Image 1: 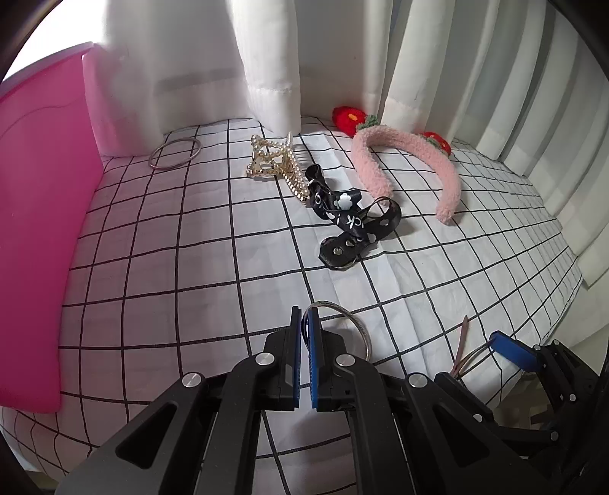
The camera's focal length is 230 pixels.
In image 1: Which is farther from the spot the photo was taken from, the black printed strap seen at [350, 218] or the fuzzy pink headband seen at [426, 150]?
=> the fuzzy pink headband
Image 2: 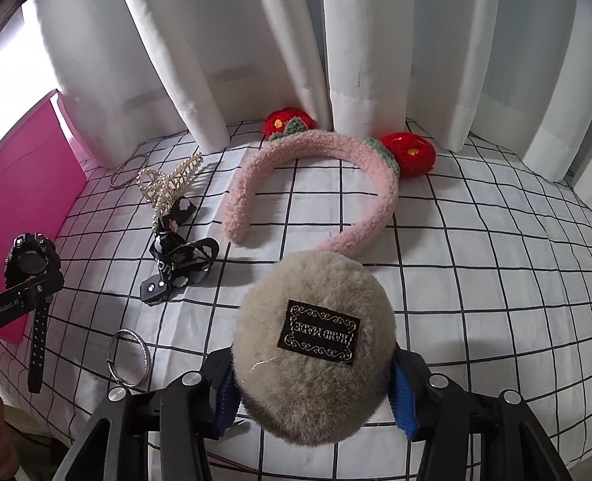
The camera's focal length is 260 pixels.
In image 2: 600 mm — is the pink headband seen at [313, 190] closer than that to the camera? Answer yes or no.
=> yes
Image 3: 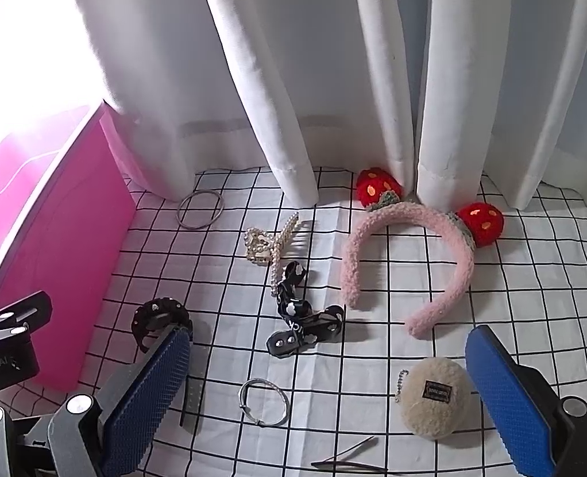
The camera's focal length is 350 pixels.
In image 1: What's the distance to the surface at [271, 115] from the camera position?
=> 253 mm
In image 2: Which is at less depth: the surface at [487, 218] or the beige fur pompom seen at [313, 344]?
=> the beige fur pompom seen at [313, 344]
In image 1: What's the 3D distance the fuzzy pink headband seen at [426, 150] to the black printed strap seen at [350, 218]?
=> 208 mm
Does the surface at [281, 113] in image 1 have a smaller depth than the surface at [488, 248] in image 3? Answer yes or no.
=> yes
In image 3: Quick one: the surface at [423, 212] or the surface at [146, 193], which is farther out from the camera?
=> the surface at [146, 193]
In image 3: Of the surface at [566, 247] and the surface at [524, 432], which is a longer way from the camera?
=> the surface at [566, 247]
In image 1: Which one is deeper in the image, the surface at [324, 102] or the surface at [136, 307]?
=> the surface at [324, 102]
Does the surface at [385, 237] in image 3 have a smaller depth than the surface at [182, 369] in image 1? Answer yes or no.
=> no
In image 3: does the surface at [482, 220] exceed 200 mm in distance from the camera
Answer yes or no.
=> yes
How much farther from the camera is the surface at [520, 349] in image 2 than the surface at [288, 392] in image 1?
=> 74 mm
